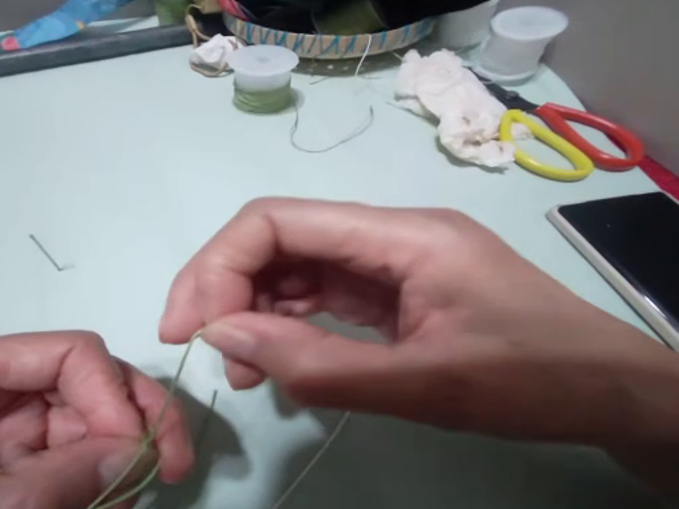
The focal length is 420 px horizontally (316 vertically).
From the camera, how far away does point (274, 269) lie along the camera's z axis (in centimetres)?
13.0

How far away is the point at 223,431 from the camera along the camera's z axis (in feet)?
0.576

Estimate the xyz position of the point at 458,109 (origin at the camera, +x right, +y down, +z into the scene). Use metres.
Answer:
(0.078, -0.133, 0.312)

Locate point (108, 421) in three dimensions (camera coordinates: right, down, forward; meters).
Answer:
(-0.060, 0.058, 0.101)

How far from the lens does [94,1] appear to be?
1.047 feet

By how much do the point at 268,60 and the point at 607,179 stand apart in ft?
0.808

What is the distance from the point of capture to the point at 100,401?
0.101 m

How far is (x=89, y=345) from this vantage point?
0.106 meters

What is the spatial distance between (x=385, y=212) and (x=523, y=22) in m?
0.335

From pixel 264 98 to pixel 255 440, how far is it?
0.922 ft

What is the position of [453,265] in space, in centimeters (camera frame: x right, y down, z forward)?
(2.4, 0.3, 9.9)

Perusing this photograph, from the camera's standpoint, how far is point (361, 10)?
1.073 ft

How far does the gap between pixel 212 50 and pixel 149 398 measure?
342 mm

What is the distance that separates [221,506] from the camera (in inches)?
6.32

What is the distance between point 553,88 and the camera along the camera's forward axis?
0.374 meters

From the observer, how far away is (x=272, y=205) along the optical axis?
102 mm

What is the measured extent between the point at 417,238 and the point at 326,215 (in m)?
0.021

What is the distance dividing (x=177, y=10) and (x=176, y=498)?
456 mm
